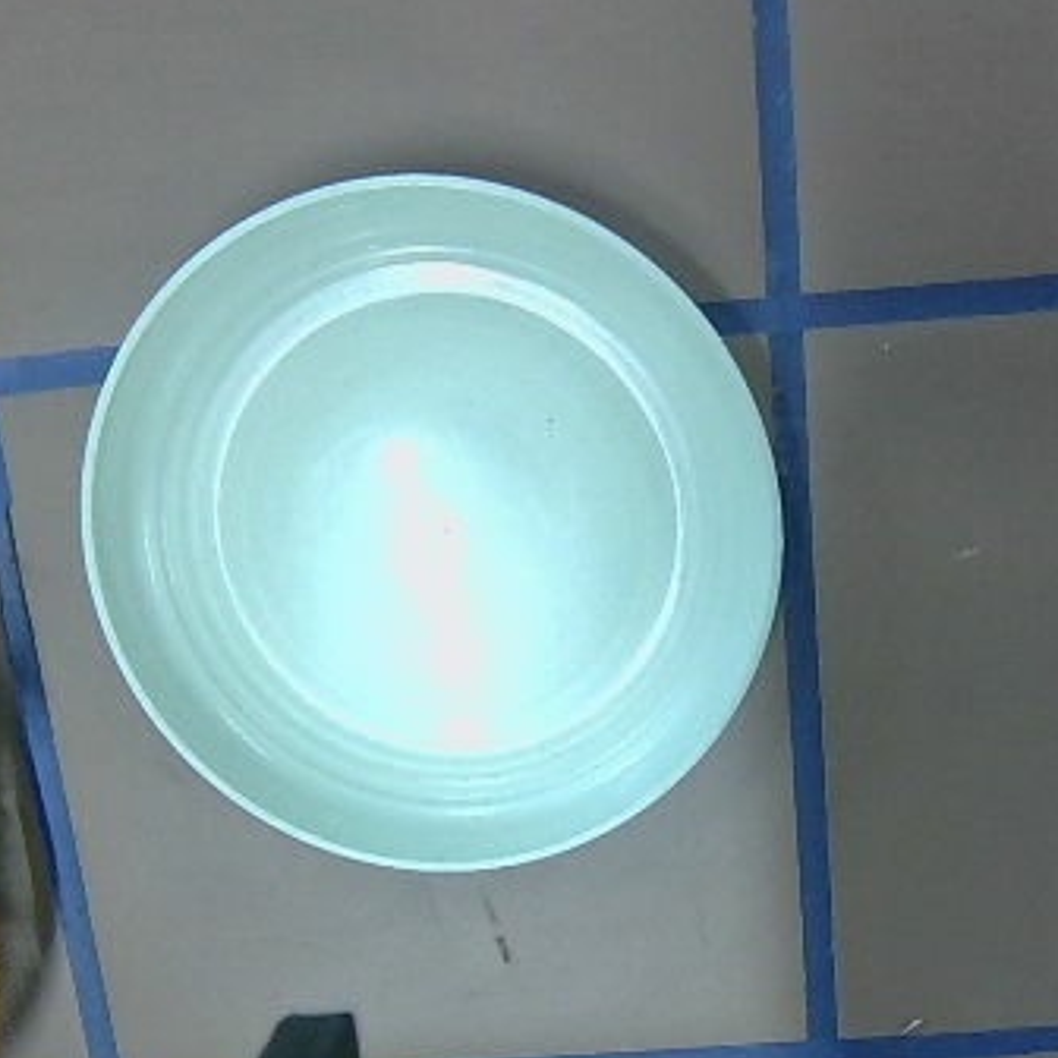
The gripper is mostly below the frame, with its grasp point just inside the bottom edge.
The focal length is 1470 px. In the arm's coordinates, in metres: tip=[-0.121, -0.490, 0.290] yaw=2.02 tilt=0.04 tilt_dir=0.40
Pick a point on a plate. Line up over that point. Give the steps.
Plate: pixel (436, 517)
Going straight down, the gripper lands at: (759, 590)
Gap right in the picture ≈ -0.094 m
Gap up in the picture ≈ 0.020 m
Picture right, in the arm's axes = (cos(yaw), sin(yaw)) = (cos(2.02), sin(2.02)) = (-0.434, 0.901)
Picture up, in the arm's axes = (-sin(yaw), cos(yaw)) = (-0.901, -0.434)
Move = gap right × picture right + gap up × picture up = -0.094 × (-0.434, 0.901) + 0.020 × (-0.901, -0.434) = (0.023, -0.093) m
New position = tip + move = (-0.121, -0.490) + (0.023, -0.093) = (-0.098, -0.583) m
Distance to move = √(0.023² + (-0.093)²) = 0.096 m
Lined up already (within 0.02 m)? 0.096 ≥ 0.02, so no
